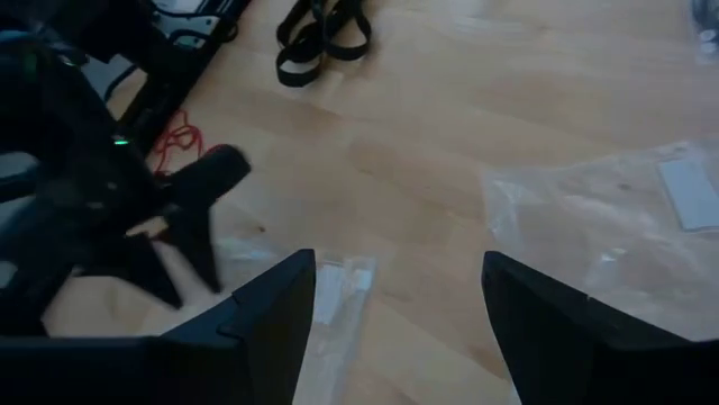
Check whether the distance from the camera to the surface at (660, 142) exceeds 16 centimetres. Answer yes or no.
yes
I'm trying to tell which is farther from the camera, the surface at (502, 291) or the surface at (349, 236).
the surface at (349, 236)
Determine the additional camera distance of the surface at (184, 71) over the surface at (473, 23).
about 14.7 centimetres
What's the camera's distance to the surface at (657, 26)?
about 26.0 centimetres
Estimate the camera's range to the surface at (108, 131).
about 24.7 centimetres
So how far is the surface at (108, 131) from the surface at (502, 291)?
about 27.1 centimetres
